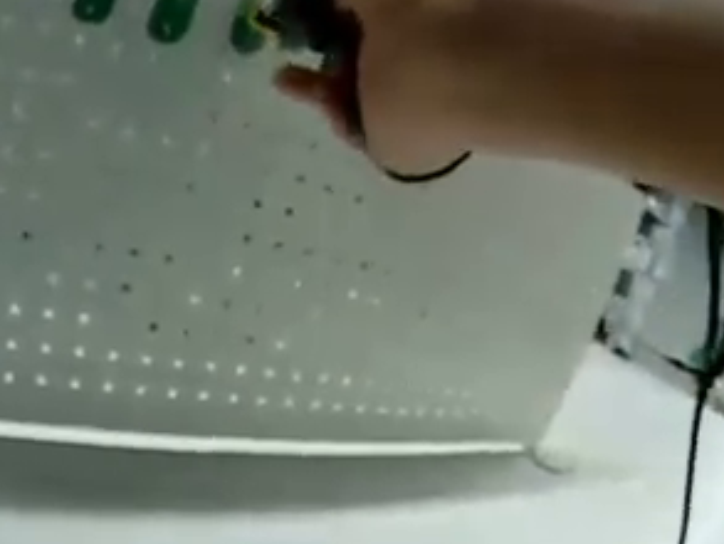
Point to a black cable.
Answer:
[690,448]

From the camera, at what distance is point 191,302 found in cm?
36.8

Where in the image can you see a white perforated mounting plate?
[223,253]

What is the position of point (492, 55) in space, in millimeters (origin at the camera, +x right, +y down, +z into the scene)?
(33, -57, 125)

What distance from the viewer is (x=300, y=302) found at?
413 millimetres

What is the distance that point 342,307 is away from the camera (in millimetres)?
434

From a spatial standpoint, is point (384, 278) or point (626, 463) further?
point (626, 463)

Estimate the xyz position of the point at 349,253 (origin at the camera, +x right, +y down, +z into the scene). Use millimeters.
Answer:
(-10, -15, 422)

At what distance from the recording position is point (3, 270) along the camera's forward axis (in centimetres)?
29.1

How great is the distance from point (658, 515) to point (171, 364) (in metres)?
0.624

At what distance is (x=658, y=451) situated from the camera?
85.2 cm

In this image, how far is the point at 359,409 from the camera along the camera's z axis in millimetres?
478

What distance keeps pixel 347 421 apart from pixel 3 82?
0.402 meters

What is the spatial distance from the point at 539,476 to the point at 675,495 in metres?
0.288

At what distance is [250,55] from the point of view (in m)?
0.333

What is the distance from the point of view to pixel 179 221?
346 mm

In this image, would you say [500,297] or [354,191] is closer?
[354,191]

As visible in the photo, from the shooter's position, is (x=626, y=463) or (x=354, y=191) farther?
(x=626, y=463)

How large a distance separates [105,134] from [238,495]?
27.4 cm
